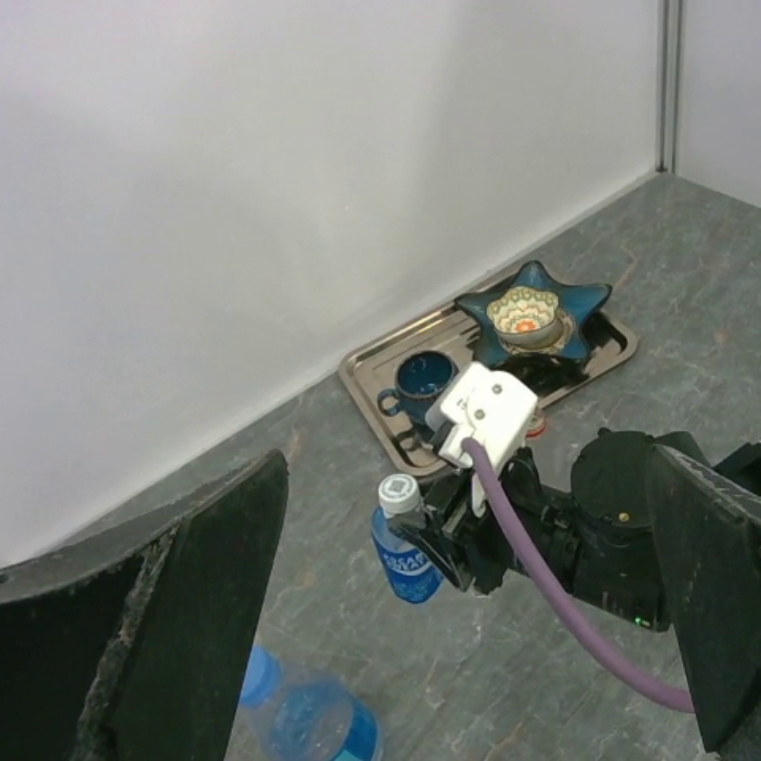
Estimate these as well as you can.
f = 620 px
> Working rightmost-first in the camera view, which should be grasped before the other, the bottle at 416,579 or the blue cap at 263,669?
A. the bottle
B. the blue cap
A. the bottle
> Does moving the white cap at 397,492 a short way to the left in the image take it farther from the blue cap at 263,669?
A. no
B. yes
A. no
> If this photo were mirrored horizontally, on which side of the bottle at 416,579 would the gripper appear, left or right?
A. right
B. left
B. left
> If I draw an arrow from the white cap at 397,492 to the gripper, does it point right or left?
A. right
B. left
A. right
